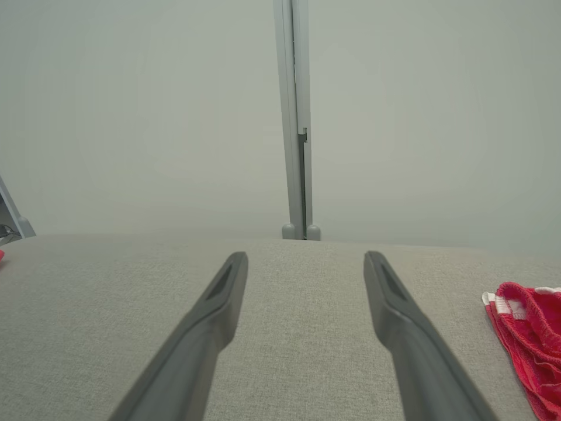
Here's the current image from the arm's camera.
What's the z-distance of the spot at pixel 387,201 from the camera in centimeters?
Answer:
73.6
What's the z-distance of the spot at pixel 103,35 from the camera in centimeters?
Answer:
74.1
What's the z-distance of the spot at pixel 454,104 from the camera in centimeters?
Answer:
61.4
What's the z-distance of the spot at pixel 519,141 from the camera in centimeters?
Answer:
60.6
What's the z-distance of the spot at pixel 404,160 from the camera in centimeters?
Answer:
68.7
What's the z-distance of the spot at pixel 318,382 from the camera in centimeters?
Answer:
23.7
